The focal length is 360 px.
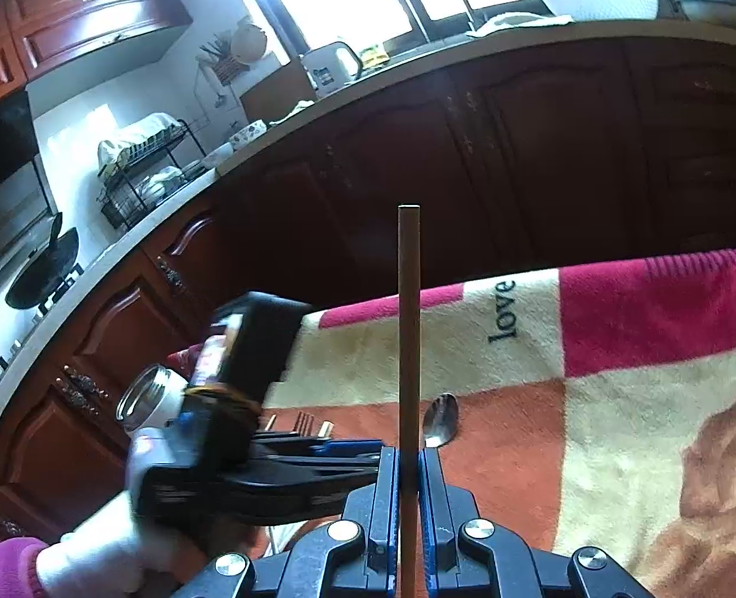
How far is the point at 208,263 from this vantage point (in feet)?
3.590

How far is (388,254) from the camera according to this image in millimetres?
1148

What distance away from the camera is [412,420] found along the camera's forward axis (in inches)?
4.01

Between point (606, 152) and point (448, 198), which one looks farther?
point (448, 198)

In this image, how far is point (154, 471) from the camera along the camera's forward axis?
11.3 cm

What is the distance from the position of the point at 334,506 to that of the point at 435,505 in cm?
7.7

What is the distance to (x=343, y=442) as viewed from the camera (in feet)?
0.795

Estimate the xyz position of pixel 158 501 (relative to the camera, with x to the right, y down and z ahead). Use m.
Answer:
(-0.088, 0.076, 0.112)

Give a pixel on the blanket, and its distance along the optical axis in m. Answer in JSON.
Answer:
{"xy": [662, 408], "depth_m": 0.185}

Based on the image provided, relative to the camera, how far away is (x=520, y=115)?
2.369 ft

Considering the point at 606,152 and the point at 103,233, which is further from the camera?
the point at 103,233

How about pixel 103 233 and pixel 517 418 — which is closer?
pixel 517 418

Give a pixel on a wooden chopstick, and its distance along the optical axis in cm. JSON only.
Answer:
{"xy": [409, 331], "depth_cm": 9.8}

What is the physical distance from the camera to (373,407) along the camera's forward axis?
12.74 inches

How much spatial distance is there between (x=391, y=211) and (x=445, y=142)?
10.72 inches

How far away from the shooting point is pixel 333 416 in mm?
341

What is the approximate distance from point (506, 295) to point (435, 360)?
8.4 cm

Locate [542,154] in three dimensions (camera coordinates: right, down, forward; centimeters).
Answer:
(40.4, -36.8, 76.1)

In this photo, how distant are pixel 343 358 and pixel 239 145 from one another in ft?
4.075
